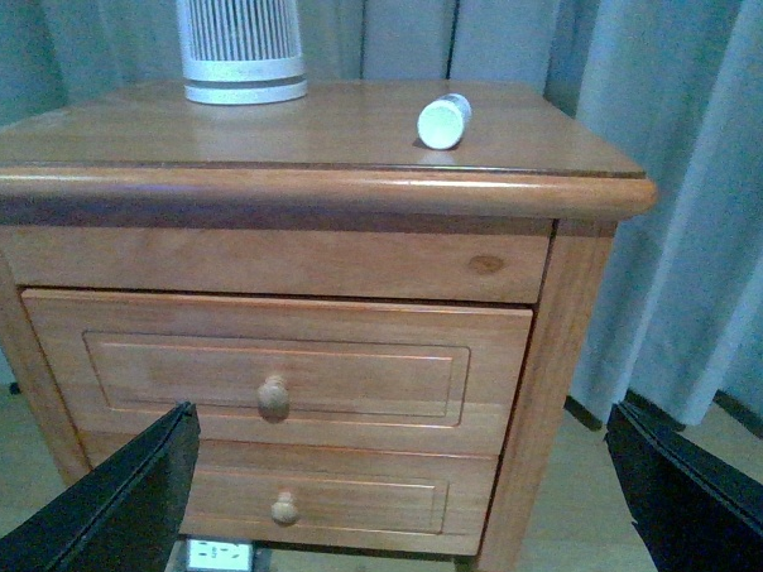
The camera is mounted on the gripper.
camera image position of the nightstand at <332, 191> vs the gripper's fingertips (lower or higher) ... higher
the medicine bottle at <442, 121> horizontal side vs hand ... right
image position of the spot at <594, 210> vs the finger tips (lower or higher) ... higher
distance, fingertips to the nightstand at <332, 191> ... 22.4 centimeters
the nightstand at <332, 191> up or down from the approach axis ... down
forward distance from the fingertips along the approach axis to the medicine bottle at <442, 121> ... 26.7 centimeters
